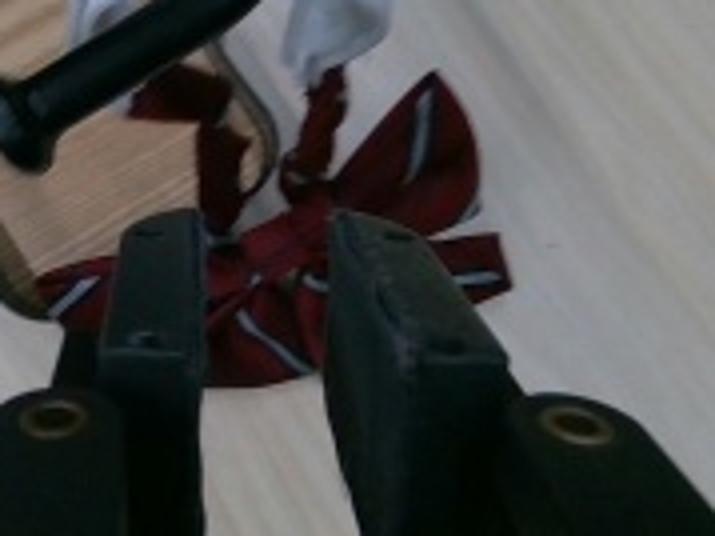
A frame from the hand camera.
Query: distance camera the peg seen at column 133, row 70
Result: 9.8 cm
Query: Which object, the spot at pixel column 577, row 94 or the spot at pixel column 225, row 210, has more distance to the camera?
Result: The spot at pixel column 577, row 94
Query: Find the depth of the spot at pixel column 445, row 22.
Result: 30.4 cm
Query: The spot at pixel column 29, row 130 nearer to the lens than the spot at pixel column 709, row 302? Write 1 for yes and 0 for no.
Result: 1
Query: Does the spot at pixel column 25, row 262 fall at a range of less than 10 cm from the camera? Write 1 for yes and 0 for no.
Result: 0
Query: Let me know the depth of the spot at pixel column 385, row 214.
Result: 25.6 cm
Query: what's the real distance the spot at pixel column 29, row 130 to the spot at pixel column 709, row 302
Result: 26.9 cm
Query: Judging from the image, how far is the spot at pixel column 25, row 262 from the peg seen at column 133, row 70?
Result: 18.4 cm
